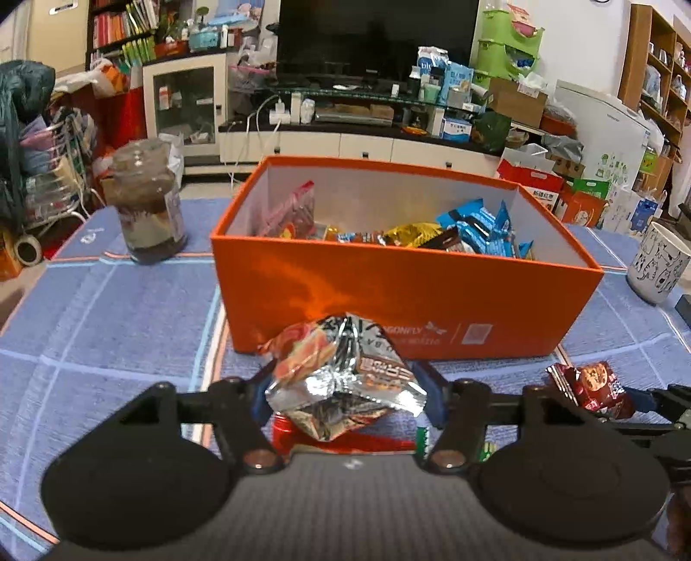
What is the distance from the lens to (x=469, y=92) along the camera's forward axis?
1.34 m

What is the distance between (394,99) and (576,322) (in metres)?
1.39

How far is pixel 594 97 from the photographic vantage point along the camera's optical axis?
122.6 centimetres

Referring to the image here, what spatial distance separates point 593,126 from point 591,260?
1.82 metres

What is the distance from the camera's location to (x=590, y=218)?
1.45 metres

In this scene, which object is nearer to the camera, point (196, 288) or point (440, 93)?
point (196, 288)

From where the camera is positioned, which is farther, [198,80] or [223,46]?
[198,80]

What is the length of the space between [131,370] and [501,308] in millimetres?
293

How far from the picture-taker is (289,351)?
14.3cm

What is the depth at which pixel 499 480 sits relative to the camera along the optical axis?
0.05 meters

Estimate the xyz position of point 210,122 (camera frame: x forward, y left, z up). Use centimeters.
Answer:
(138.1, 75.4, 84.3)

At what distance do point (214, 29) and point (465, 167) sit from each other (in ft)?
4.70

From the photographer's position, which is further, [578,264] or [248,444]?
[578,264]

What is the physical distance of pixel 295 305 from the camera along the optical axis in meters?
0.21

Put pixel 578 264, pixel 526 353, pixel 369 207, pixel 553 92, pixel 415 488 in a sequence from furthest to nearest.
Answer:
1. pixel 553 92
2. pixel 369 207
3. pixel 526 353
4. pixel 578 264
5. pixel 415 488

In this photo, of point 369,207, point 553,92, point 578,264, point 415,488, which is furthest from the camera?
point 553,92

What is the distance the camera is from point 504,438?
0.20 metres

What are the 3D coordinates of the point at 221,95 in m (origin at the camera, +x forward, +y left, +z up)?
(1.261, 0.652, 0.924)

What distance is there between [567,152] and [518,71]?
552 mm

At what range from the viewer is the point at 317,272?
0.618 ft

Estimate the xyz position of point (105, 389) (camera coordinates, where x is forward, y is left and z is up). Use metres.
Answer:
(0.190, 0.202, -0.083)

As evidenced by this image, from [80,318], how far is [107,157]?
146.9cm

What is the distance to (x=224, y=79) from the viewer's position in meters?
1.21
